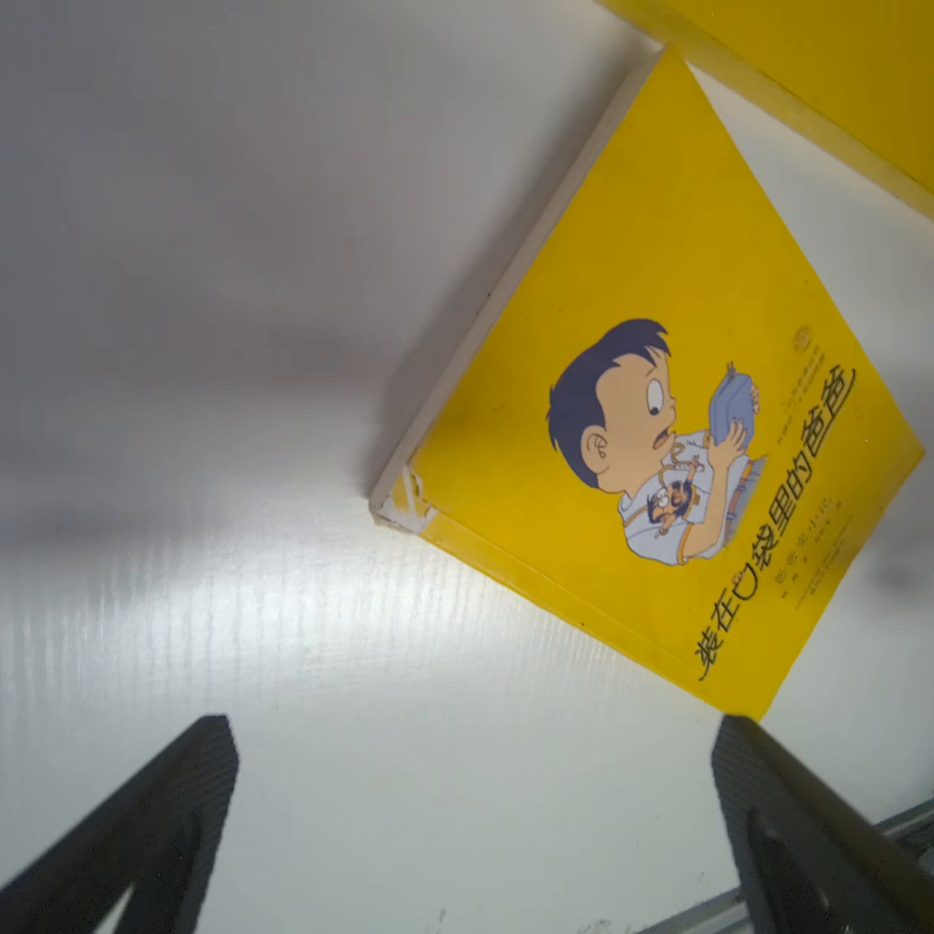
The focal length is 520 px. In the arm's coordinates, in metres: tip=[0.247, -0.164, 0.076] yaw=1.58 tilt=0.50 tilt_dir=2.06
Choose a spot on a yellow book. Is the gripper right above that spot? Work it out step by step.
Yellow book: at (656, 452)
Going straight down, the gripper lands at: (372, 582)
Gap right in the image ≈ 0.091 m
Gap up in the image ≈ 0.029 m
Image right, in the arm's axes = (cos(yaw), sin(yaw)) = (cos(1.58), sin(1.58)) = (-0.009, 1.000)
Image up, in the arm's axes = (-sin(yaw), cos(yaw)) = (-1.000, -0.009)
Move = gap right × image right + gap up × image up = 0.091 × (-0.009, 1.000) + 0.029 × (-1.000, -0.009) = (-0.030, 0.091) m
Target = tip + move = (0.247, -0.164) + (-0.030, 0.091) = (0.217, -0.073) m
Distance to move = √((-0.030)² + 0.091²) = 0.096 m
Lined up (within 0.02 m)? 0.096 ≥ 0.02, so no
